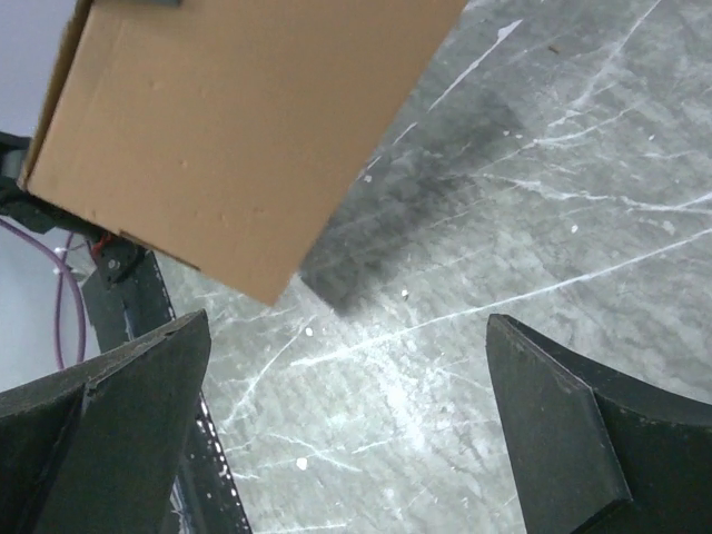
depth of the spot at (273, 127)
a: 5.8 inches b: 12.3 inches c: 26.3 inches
b
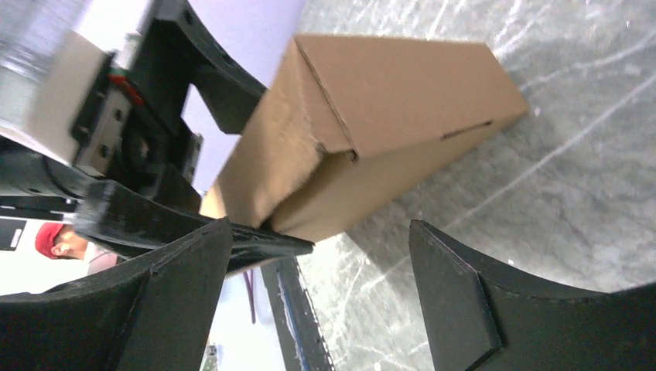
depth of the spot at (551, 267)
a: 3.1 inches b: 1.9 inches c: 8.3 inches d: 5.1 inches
c
